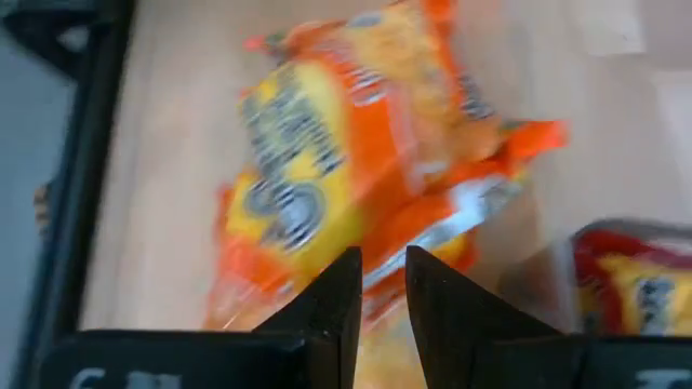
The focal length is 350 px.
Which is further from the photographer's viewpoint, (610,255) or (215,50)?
(215,50)

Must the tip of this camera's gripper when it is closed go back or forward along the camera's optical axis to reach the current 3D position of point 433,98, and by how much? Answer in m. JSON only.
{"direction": "forward", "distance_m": 0.027}

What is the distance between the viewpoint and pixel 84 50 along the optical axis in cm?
25.9

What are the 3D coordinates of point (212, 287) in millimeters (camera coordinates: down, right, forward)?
(57, -86, 221)

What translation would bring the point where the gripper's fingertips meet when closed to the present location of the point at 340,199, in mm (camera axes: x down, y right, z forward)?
(-19, -13, 16)

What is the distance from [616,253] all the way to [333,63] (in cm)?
13.7

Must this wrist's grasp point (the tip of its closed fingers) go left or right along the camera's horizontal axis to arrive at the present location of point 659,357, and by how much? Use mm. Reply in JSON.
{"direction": "right", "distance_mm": 21}

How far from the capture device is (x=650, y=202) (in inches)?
8.58

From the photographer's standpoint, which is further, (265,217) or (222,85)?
(222,85)

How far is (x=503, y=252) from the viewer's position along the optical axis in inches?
8.52

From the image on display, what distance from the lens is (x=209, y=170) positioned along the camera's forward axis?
242 mm

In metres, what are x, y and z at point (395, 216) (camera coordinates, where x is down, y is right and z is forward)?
(0.007, 0.016, 0.124)

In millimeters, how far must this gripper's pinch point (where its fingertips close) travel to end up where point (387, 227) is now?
16

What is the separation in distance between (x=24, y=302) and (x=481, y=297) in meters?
0.271

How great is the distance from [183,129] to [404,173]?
19.3 centimetres

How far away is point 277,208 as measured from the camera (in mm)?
134

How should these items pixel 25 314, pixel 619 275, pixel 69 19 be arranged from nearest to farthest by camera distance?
1. pixel 619 275
2. pixel 25 314
3. pixel 69 19

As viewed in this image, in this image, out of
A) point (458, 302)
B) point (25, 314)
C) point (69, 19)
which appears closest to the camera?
point (458, 302)

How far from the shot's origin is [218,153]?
24.5 centimetres

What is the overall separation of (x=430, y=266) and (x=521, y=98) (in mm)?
203

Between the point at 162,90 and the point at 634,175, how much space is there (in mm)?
334

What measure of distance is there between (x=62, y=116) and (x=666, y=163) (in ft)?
1.366

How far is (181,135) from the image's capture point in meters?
0.251

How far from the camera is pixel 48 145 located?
24.3 centimetres

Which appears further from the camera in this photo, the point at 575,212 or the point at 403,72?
the point at 575,212

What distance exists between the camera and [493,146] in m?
0.127

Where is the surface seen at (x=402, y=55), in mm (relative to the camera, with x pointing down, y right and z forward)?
(-58, 22, 143)
